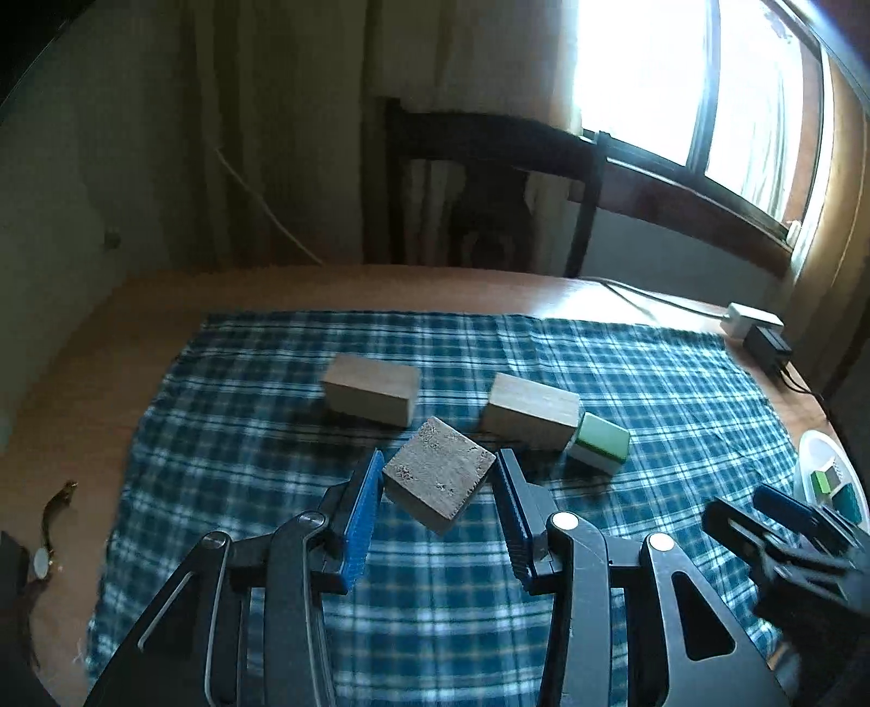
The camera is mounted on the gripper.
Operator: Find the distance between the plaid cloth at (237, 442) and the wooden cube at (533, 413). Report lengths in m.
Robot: They're about 0.197 meters apart.
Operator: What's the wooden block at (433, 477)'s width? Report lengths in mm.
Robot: Roughly 30 millimeters.
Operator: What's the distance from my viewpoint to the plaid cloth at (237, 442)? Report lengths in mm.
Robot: It's about 196 millimeters away.
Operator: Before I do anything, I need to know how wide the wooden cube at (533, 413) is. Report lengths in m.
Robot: Looks like 0.040 meters.
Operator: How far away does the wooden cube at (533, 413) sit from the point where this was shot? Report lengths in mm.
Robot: 199 millimeters.
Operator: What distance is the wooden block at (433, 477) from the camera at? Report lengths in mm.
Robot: About 109 millimeters from the camera.
